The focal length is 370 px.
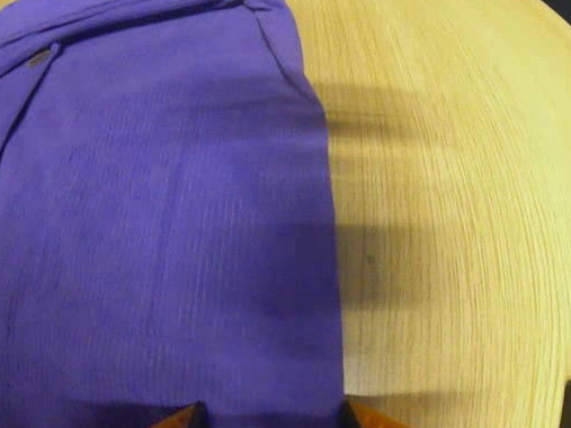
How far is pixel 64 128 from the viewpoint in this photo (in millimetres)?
171

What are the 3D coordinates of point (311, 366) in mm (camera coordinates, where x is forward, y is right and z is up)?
(127, 11, -66)

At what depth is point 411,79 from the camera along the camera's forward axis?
0.202 m

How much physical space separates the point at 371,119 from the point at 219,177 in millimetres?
88

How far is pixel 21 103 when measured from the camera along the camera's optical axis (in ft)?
0.583

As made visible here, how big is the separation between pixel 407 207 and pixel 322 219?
0.136 feet

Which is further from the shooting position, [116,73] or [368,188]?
[116,73]

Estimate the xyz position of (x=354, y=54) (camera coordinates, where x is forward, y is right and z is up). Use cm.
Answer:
(21.0, 4.5, 11.8)

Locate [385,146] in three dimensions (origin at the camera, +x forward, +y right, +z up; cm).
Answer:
(17.6, 5.0, 4.0)

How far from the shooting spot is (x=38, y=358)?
0.119 metres

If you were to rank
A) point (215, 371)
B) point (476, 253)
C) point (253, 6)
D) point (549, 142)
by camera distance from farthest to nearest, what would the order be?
point (253, 6)
point (549, 142)
point (476, 253)
point (215, 371)

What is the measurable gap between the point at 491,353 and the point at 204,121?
18.4cm

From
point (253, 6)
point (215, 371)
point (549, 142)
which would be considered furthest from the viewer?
point (253, 6)

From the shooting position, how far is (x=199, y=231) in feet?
0.484

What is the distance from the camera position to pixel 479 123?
0.189 meters

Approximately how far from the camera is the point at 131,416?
114mm

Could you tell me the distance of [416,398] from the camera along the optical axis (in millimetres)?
124

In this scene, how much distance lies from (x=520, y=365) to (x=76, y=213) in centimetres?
22.5

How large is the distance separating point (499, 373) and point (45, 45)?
36.1 cm

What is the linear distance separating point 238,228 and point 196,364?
2.56 inches

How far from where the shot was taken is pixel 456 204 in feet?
0.534

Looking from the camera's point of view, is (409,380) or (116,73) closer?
(409,380)

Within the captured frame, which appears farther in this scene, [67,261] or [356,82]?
[356,82]
